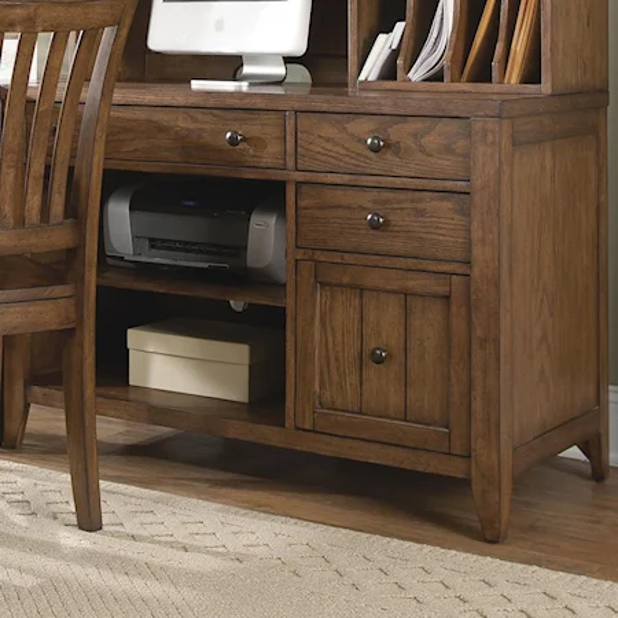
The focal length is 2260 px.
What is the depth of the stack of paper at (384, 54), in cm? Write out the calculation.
Edge pixels: (398, 21), (370, 81)
Actual size ≈ 12.3 cm
Apparent size = √((398 - 370)² + (81 - 21)²) = 66 px
Depth = focal length · actual size / apparent size = 2260 · 12.3 / 66 = 421.2 cm
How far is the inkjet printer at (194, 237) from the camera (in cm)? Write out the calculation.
Edge pixels: (102, 223), (285, 233)
Actual size ≈ 35.1 cm
Apparent size = √((285 - 102)² + (233 - 223)²) = 183 px
Depth = focal length · actual size / apparent size = 2260 · 35.1 / 183 = 433.5 cm
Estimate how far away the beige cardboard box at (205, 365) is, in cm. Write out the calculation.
Edge pixels: (127, 347), (284, 369)
Actual size ≈ 31.8 cm
Apparent size = √((284 - 127)² + (369 - 347)²) = 159 px
Depth = focal length · actual size / apparent size = 2260 · 31.8 / 159 = 452.0 cm
